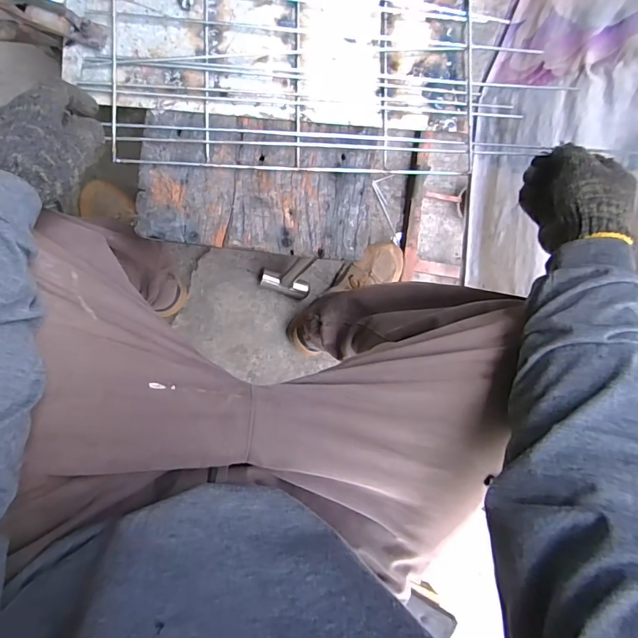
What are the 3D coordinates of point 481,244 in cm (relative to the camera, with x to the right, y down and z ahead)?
(28.9, -14.4, 78.4)

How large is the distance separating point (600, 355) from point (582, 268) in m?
0.081

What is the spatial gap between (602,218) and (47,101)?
49.4 cm

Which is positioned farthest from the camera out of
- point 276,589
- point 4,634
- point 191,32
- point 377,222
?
point 377,222

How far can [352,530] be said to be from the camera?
42.1 cm

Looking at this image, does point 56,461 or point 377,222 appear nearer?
point 56,461

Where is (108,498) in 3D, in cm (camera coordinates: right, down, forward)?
(-19.2, 15.8, 36.5)

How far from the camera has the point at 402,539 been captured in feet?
1.347

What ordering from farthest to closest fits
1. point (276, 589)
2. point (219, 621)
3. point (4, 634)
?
point (276, 589), point (219, 621), point (4, 634)

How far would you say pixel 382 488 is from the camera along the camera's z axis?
39.4cm

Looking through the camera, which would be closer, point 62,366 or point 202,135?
point 62,366

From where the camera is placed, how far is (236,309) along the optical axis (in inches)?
31.88

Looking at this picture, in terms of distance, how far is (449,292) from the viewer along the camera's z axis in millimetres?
560

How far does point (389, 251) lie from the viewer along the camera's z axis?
2.744 ft

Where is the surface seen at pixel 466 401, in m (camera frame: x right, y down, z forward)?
(0.127, 0.068, 0.399)

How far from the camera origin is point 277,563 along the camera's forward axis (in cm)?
32.4

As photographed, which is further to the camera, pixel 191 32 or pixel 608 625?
pixel 191 32

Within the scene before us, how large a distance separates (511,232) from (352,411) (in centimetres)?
50.5

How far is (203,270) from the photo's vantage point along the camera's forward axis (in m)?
0.789

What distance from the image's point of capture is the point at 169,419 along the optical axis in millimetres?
353

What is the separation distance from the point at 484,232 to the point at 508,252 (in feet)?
0.213

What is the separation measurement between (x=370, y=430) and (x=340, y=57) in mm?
380

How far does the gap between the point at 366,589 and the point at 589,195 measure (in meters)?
0.380
